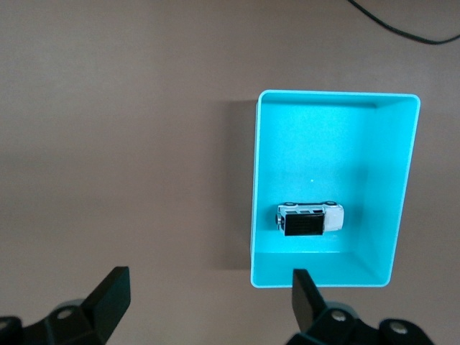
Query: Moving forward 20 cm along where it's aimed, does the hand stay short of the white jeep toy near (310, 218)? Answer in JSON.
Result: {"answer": true}
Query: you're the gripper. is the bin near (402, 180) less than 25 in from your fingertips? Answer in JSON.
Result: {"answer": true}
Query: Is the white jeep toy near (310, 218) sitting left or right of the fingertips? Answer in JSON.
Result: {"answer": "right"}
